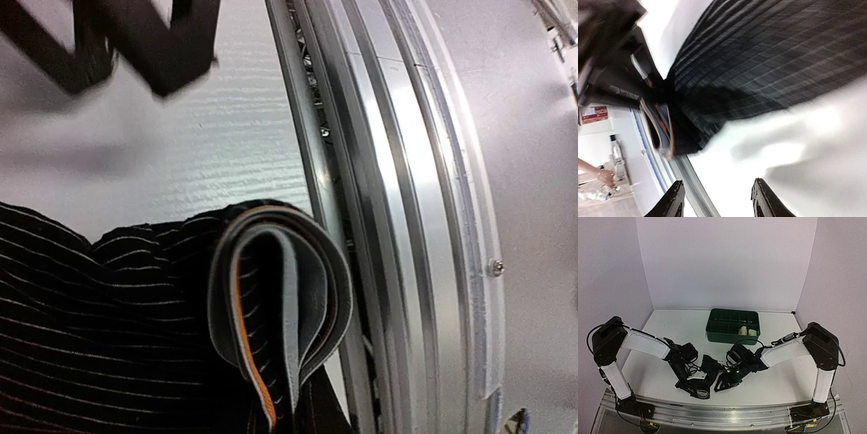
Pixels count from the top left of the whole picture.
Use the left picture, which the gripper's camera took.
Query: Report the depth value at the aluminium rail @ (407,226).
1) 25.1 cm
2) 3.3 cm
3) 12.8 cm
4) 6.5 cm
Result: 3
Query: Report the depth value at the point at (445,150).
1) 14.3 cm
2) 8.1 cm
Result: 1
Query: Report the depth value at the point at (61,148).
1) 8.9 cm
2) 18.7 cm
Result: 1
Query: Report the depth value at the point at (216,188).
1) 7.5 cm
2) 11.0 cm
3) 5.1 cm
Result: 2
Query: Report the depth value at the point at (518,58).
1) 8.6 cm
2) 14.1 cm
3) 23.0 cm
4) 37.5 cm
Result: 3
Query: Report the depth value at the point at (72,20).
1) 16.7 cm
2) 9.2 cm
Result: 2
